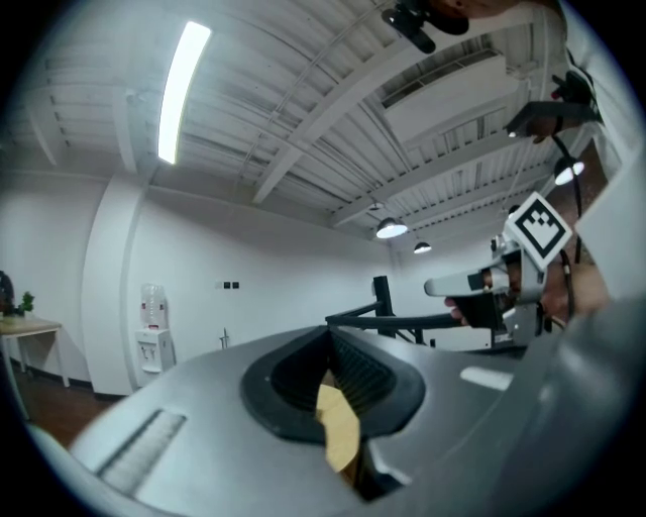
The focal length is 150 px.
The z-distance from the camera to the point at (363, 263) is 4.15 m.
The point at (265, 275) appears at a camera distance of 2.18 m.
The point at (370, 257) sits 4.49 m from the camera.
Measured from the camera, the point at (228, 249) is 1.87 m away.
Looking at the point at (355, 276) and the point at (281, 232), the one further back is the point at (355, 276).
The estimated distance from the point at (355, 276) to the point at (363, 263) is 0.61 m.
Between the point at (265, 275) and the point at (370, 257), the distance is 3.28 m.
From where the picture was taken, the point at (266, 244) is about 2.30 m away.
